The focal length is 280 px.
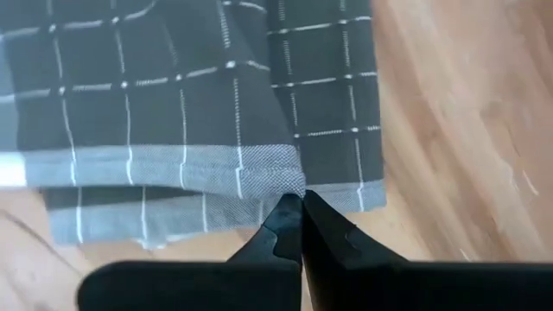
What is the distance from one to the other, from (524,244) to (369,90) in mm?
162

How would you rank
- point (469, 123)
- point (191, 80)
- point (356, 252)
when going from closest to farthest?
point (356, 252) → point (191, 80) → point (469, 123)

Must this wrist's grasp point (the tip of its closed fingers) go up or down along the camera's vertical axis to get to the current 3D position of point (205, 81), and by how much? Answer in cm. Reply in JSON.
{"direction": "up", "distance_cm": 5.6}

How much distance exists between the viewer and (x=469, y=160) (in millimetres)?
184

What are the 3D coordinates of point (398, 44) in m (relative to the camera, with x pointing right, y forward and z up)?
(0.076, 0.170, 0.068)

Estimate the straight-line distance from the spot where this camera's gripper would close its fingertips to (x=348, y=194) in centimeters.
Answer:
6.9

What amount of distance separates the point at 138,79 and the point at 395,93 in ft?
0.494

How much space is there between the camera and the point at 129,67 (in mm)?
148

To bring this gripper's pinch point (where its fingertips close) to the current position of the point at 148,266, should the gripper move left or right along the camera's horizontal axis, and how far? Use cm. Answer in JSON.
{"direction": "left", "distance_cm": 2.6}

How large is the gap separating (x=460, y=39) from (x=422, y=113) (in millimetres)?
51

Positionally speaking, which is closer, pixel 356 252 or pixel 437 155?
pixel 356 252

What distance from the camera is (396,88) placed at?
0.570 feet

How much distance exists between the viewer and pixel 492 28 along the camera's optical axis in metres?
0.173

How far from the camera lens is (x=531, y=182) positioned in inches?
7.50

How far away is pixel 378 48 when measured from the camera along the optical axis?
0.555ft

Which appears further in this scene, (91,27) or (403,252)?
(403,252)

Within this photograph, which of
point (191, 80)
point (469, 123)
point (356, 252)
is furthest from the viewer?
point (469, 123)

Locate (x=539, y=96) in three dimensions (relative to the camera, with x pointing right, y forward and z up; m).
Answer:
(0.174, 0.182, 0.039)

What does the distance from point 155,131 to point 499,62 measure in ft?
0.705

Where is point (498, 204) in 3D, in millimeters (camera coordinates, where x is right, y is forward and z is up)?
(154, 191, -34)

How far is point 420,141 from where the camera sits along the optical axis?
0.180 meters

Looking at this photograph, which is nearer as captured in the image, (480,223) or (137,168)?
(137,168)

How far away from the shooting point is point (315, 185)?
167 millimetres

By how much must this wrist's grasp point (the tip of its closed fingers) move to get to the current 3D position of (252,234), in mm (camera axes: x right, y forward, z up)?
(-25, 68, -32)

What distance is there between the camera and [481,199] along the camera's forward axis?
0.620 ft

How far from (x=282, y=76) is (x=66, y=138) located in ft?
0.406

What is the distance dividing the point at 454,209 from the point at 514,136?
0.062 m
